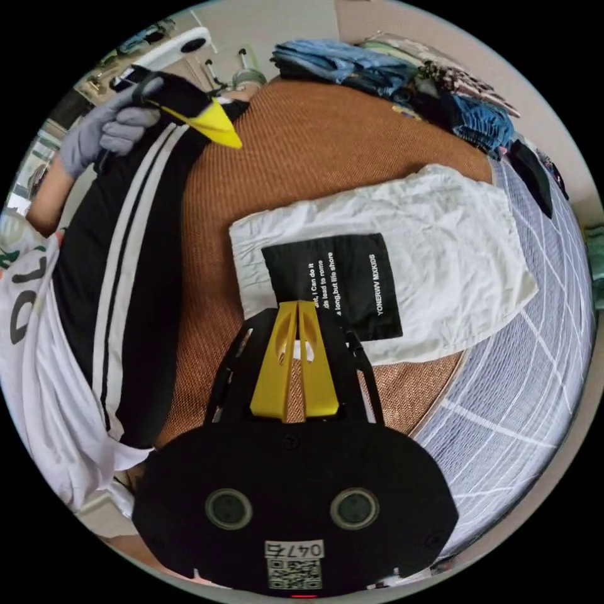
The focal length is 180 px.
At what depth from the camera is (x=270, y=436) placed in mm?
45

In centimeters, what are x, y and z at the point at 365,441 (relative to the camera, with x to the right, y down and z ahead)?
(1.9, 4.2, 4.3)

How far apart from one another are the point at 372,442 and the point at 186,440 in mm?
60

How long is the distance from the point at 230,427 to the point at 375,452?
4.7 centimetres

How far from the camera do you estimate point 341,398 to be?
2.46 inches

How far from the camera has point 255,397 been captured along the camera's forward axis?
6.2cm

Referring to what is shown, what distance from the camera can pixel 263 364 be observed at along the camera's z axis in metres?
0.07

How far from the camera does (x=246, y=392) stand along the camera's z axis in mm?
63

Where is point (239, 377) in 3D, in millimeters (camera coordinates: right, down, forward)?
(-27, 30, 68)

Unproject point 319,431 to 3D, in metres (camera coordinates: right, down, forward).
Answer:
(0.005, 0.039, 0.047)

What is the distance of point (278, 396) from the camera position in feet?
0.21

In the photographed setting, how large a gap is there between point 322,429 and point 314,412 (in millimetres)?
12

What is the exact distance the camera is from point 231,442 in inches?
1.67

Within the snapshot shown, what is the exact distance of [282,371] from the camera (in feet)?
0.24

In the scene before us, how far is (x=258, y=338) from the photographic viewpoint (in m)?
0.09

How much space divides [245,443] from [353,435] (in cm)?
3.4
